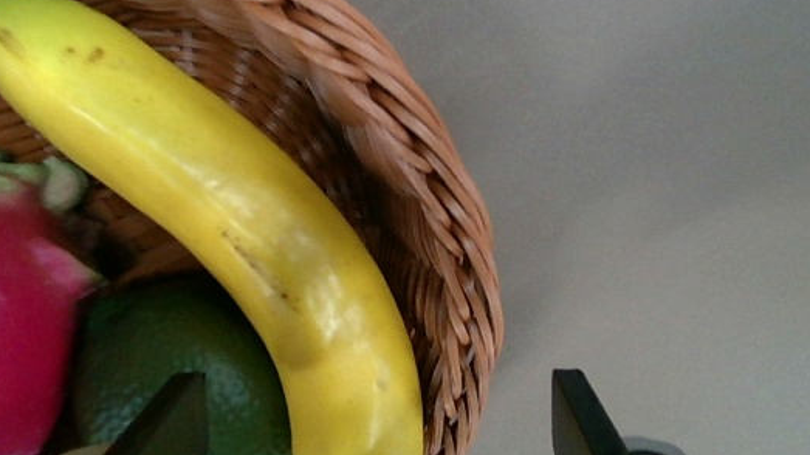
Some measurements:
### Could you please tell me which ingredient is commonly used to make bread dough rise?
Yeast

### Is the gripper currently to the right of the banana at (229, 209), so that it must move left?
yes

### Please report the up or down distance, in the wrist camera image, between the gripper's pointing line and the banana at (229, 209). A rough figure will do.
up: 5 centimetres

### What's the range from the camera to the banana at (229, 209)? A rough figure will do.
15 centimetres

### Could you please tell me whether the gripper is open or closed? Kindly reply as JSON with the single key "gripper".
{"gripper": "open"}

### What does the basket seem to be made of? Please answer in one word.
Wicker

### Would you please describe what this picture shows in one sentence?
A wicker basket on a plain grey surface holds a yellow banana, a dark green rounded fruit and a bright pink fruit, with the dark tips of a gripper at the bottom edge.

